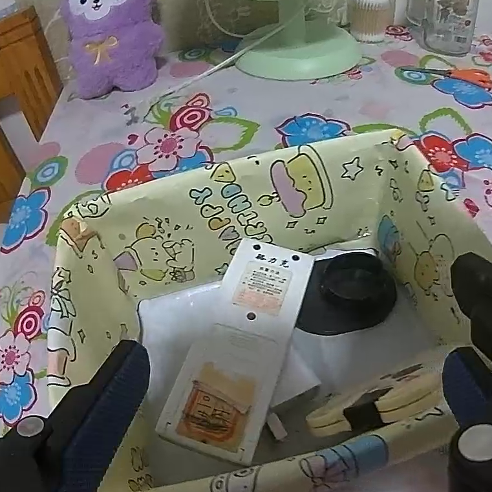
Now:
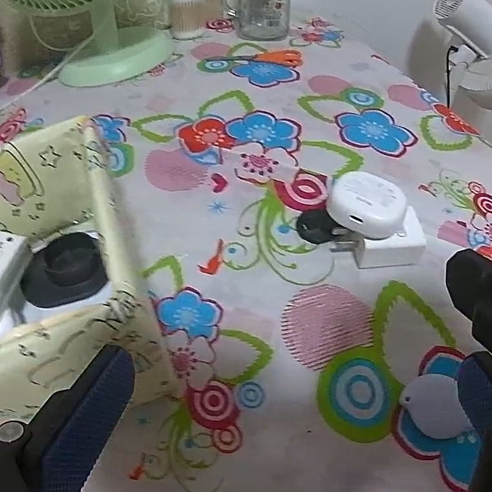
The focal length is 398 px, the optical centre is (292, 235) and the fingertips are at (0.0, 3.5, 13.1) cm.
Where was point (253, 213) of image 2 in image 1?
out of view
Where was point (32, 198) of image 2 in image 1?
[317, 210]
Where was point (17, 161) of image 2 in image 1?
[315, 168]
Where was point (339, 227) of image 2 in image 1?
out of view
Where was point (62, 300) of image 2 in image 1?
[340, 328]
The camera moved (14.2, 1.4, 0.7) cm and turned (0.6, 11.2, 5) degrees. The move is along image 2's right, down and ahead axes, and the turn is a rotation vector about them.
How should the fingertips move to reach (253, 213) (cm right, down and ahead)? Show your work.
Match in image 1: out of view, so can't triangulate
Depth: about 30.0 cm
Right of the camera = (x - centre x) * depth / focal length = (253 - 292) * 30.0 / 398 = -2.9 cm
Down from the camera = (y - centre y) * depth / focal length = (213 - 235) * 30.0 / 398 = -1.7 cm
Offset = (right, down, depth) - fingertips = (-2.9, -1.7, 30.0) - (0.0, 3.5, 13.1) = (-2.9, -5.2, 16.9) cm
Would closing now pinch that exact spot? no
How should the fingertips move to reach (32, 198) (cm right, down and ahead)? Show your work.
Match in image 1: (317, 210)
Lens distortion: too large to triangulate
Depth: about 22.4 cm
Right of the camera: about -17.4 cm
Down from the camera: about -2.5 cm
Offset = (right, down, depth) - fingertips = (-17.4, -2.5, 22.4) - (0.0, 3.5, 13.1) = (-17.4, -6.0, 9.3) cm
Would closing now pinch that exact spot? no
